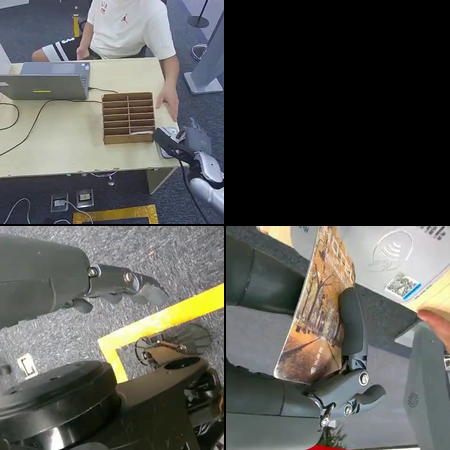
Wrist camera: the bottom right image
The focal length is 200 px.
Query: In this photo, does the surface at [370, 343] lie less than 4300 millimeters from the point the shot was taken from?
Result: Yes.
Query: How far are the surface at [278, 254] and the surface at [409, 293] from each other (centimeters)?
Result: 104.1
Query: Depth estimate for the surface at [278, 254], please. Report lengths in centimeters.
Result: 106.8
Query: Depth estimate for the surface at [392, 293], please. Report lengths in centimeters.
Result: 18.6
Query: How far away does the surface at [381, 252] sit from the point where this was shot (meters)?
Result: 0.152
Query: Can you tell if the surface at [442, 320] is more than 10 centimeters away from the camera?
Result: Yes.
